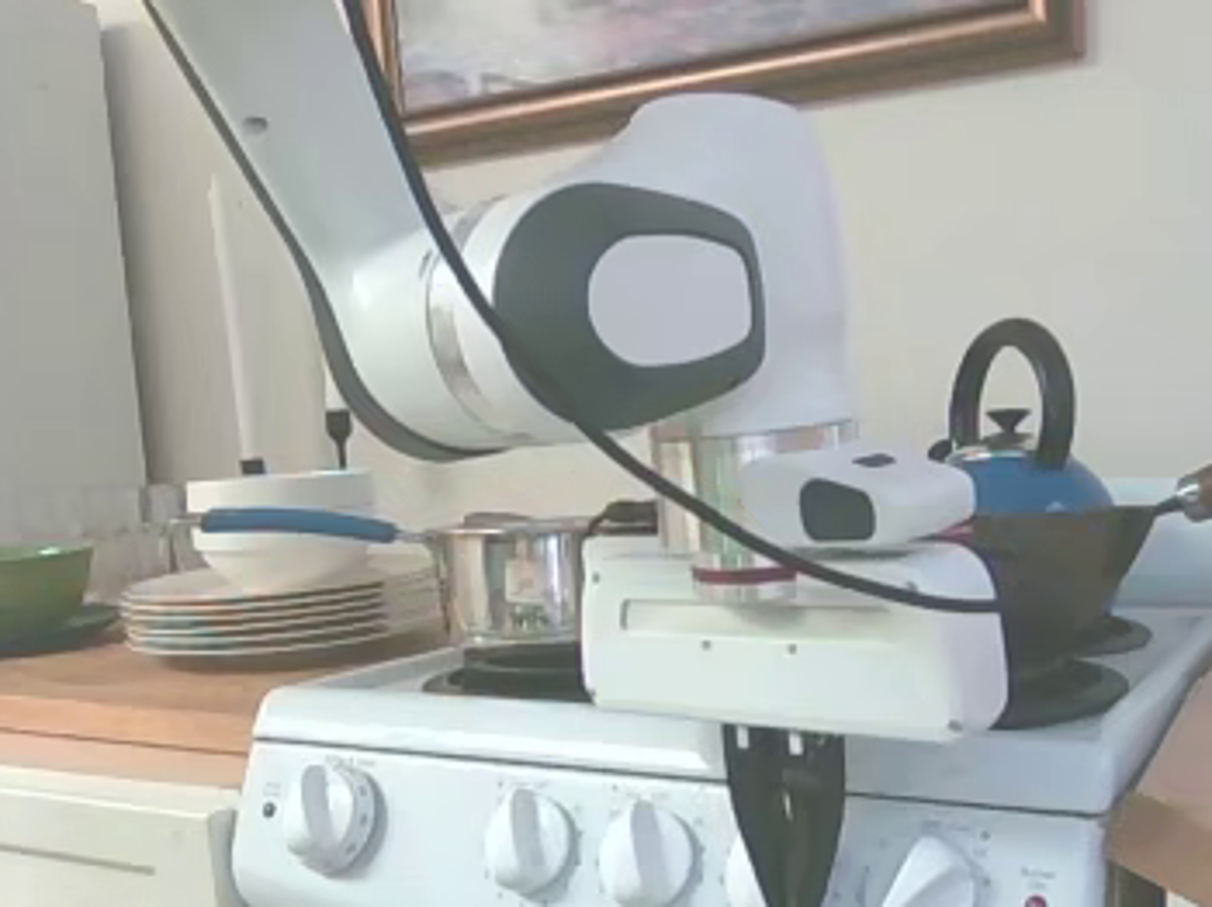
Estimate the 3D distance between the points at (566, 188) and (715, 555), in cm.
16.3
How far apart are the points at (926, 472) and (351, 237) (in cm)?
24.3
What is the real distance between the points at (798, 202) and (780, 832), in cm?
26.0
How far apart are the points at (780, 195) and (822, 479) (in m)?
0.109
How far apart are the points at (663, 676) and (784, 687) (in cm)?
6.5
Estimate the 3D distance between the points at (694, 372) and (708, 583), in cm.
11.1
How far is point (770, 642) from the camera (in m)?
0.565
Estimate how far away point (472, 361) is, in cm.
48.0
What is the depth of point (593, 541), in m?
0.638
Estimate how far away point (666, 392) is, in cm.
48.1
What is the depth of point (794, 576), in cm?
55.0
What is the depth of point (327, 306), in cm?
54.7
